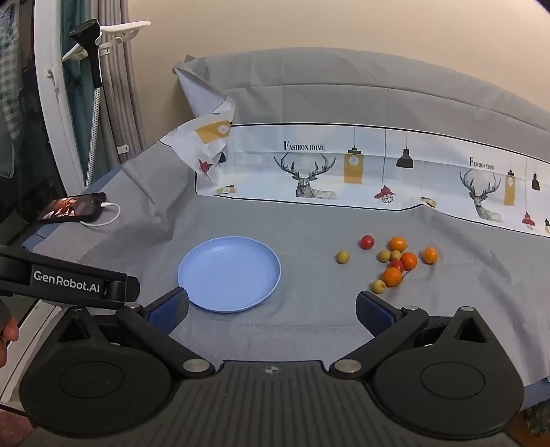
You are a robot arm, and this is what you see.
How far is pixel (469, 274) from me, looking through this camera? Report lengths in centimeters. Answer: About 45.2 cm
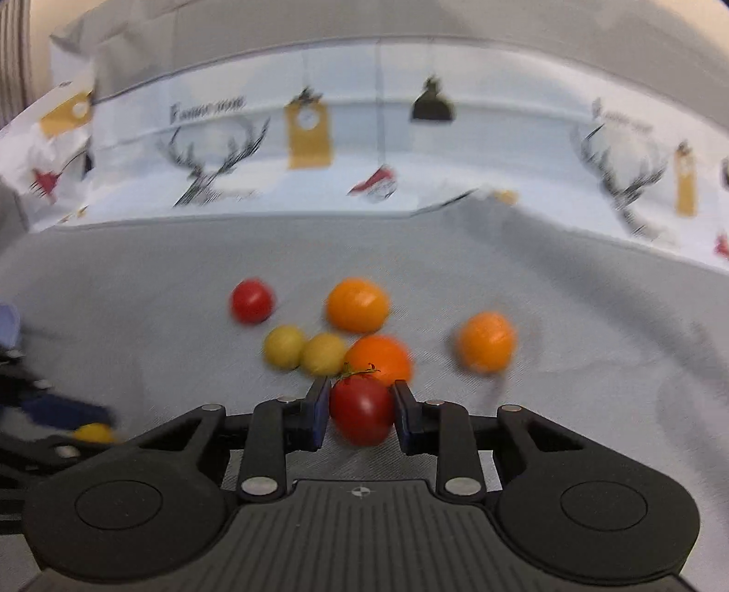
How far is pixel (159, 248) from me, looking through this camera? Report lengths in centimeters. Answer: About 30.9 cm
